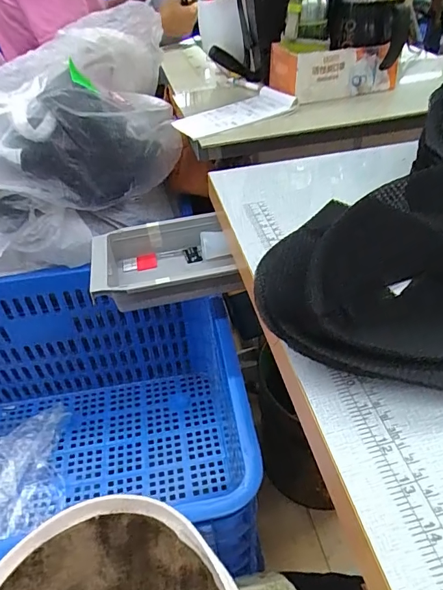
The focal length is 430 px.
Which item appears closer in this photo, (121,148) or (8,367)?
(121,148)

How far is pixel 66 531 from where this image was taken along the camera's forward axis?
23.8 centimetres

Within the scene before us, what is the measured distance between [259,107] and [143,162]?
8.20 inches

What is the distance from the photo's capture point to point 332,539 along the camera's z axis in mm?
899

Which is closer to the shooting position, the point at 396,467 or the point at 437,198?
the point at 396,467

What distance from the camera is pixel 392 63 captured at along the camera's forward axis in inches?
27.24

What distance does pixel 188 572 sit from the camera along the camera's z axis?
0.677ft

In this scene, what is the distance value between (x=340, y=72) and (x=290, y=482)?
2.517 feet

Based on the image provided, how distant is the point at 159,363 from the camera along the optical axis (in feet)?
2.69

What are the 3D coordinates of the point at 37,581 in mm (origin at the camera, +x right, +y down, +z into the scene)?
(-97, 153, 226)

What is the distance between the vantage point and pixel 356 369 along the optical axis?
10.70 inches

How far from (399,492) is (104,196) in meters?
0.56

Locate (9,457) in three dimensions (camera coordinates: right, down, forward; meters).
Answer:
(-0.362, 0.277, 0.726)

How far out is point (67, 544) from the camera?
0.770 feet

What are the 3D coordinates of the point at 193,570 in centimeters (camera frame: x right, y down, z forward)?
(-1.3, 13.3, 20.5)

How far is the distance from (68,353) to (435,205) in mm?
628

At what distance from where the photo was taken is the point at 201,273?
467 millimetres

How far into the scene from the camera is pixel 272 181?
1.975ft

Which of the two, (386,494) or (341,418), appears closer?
(386,494)

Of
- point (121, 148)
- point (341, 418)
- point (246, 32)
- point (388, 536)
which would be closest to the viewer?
point (388, 536)

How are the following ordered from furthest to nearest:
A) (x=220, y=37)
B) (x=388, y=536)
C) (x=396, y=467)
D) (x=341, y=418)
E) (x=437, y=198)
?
(x=220, y=37) > (x=437, y=198) > (x=341, y=418) > (x=396, y=467) > (x=388, y=536)

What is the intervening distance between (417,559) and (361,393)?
101mm

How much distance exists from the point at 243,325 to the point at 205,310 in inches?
9.38
